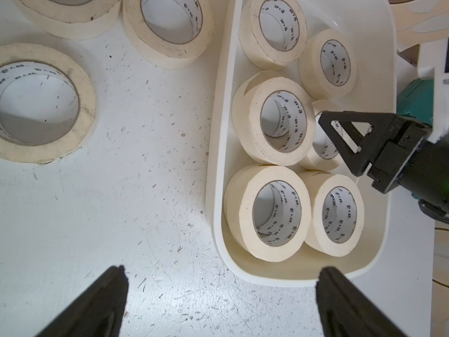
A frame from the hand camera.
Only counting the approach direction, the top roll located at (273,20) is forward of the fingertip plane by 15.4in.
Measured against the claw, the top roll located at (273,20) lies right.
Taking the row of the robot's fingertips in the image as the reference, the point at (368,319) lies below it.
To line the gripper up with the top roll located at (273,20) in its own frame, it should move 3.5in right and 3.7in up.
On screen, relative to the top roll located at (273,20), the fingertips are lower.
